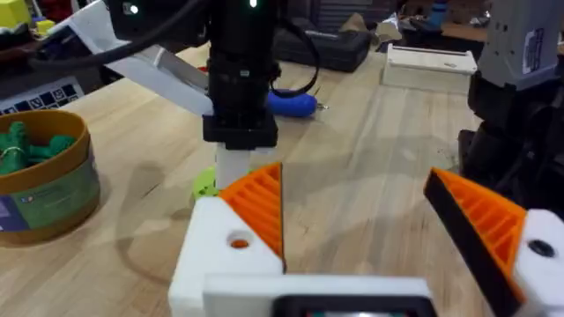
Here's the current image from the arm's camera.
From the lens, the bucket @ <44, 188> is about 32 cm away.
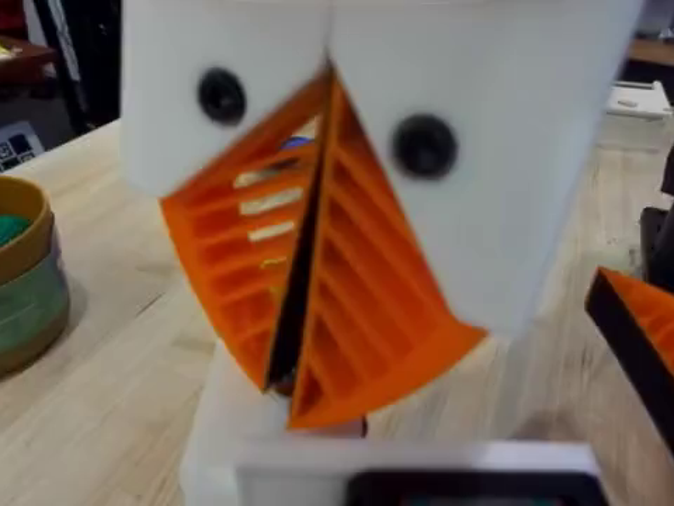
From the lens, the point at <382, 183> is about 11 cm away.
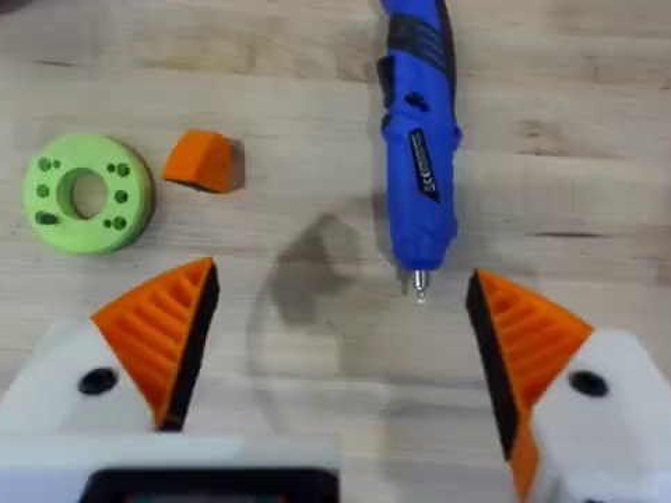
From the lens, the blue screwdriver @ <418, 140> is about 34 cm away.
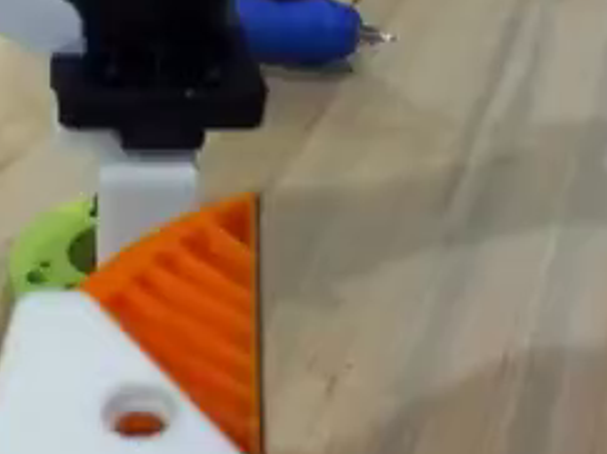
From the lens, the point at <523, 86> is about 58 cm away.
